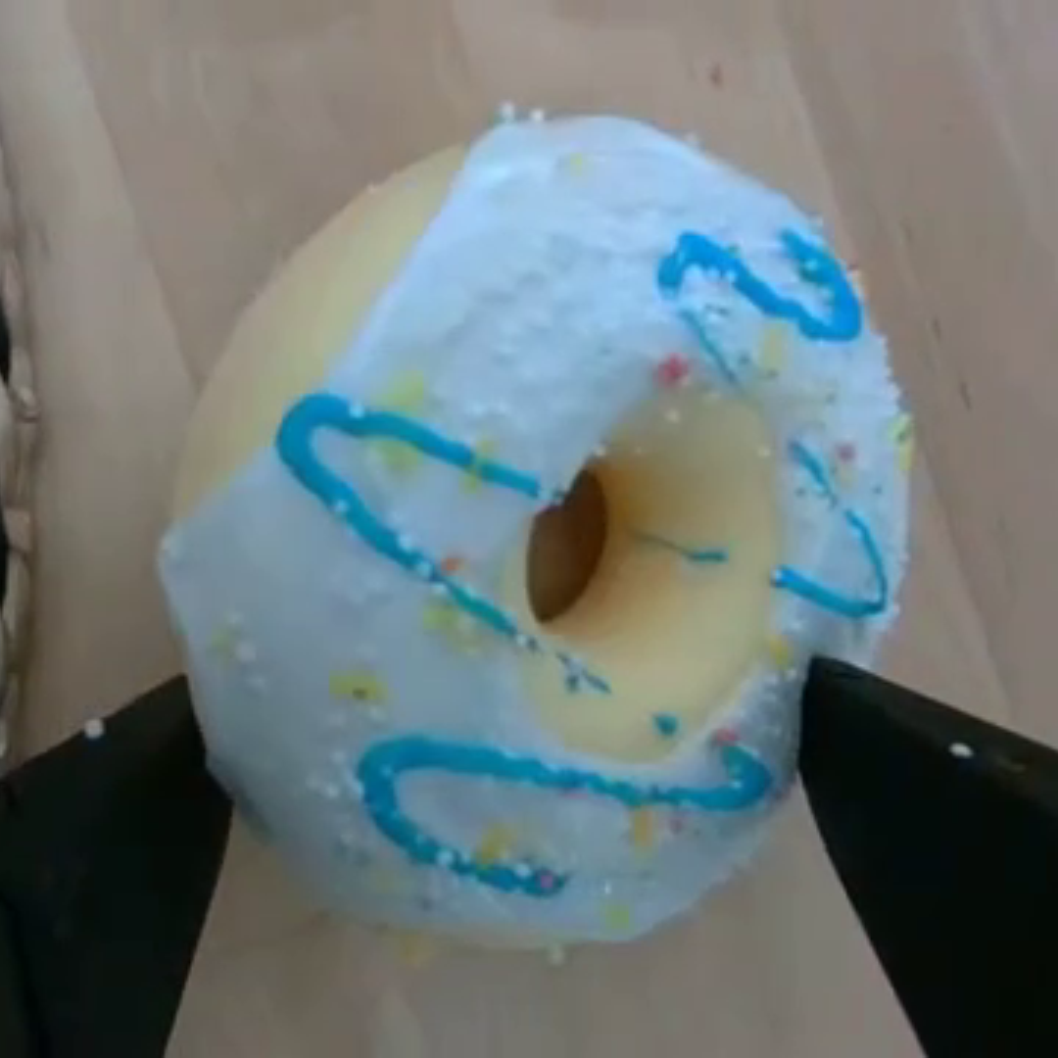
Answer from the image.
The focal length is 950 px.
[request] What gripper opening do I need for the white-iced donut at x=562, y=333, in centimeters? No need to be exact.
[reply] approximately 6 centimeters
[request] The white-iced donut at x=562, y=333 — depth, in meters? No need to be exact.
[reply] approximately 0.08 meters
